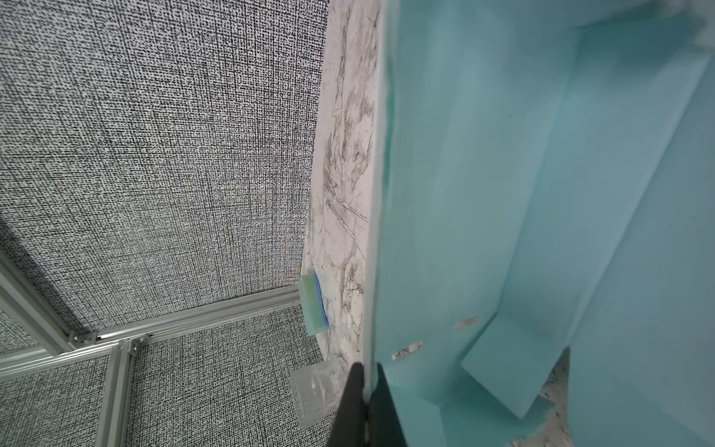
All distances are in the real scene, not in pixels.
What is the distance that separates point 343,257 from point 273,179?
0.233 metres

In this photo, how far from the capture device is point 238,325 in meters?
0.669

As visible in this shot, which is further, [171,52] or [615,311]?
[171,52]

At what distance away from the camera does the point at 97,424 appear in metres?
0.482

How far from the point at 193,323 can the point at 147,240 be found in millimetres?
244

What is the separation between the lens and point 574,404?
118 mm

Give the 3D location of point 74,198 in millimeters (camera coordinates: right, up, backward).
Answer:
(-430, 35, -406)

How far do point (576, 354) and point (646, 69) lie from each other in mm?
110

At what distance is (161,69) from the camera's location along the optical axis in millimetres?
362

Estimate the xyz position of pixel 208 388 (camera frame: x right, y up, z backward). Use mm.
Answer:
(-324, -336, -559)

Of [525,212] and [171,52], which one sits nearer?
[525,212]

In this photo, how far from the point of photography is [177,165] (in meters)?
0.441

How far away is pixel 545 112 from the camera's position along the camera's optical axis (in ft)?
0.339

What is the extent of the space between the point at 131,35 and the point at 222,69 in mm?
99

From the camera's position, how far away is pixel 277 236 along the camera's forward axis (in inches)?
24.33

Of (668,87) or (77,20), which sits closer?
(668,87)

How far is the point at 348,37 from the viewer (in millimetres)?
314
